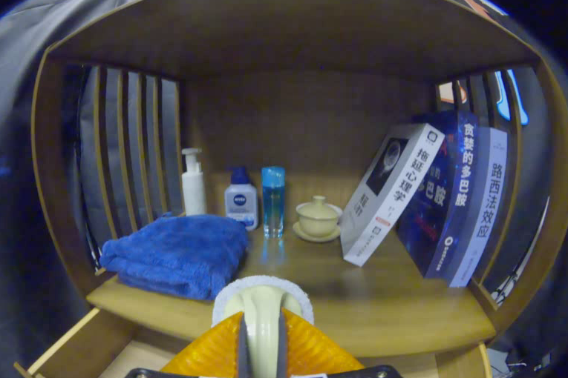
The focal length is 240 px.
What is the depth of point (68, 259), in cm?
22.8
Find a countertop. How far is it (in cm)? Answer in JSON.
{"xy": [376, 307], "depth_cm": 24.9}
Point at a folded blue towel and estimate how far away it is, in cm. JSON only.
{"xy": [179, 252], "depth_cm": 27.3}
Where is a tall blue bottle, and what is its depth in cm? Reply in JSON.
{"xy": [272, 201], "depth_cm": 40.6}
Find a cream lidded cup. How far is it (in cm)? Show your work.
Pixel: (318, 217)
Opposite edges: (297, 217), (338, 221)
Span in the image = √((338 − 297)² + (221 − 217)²) = 41 px
Physical span ≈ 6.7 cm
Depth = focal length × physical span ÷ span in the image = 240 × 6.7 ÷ 41 = 39.2 cm
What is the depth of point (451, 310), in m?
0.217
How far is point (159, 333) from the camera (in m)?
0.338
